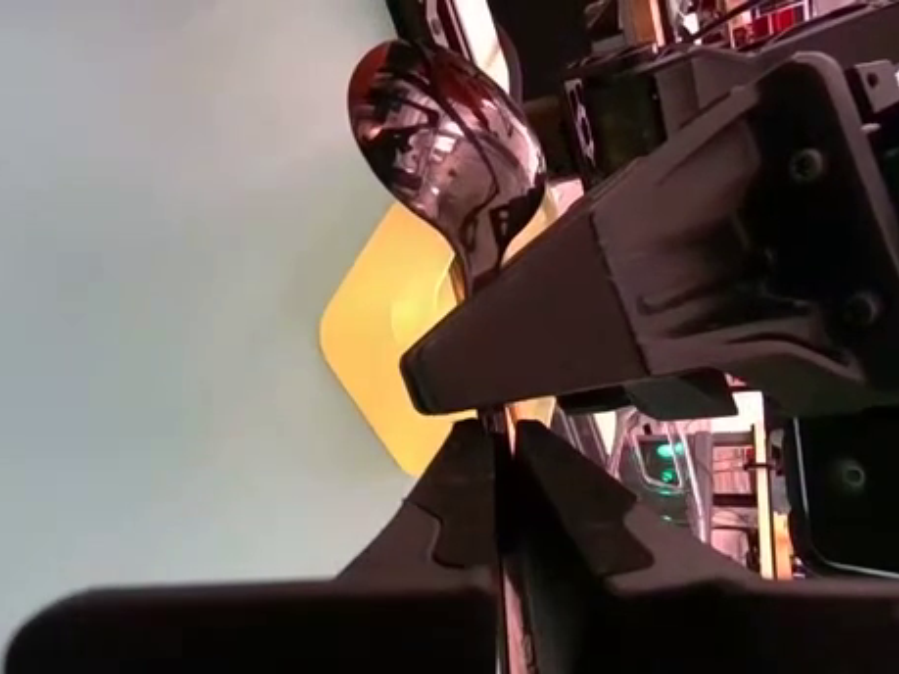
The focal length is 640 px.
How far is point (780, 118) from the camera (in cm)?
10.7
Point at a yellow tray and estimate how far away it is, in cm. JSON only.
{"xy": [384, 336], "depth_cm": 26.1}
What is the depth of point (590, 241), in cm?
10.3
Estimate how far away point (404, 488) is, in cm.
33.2
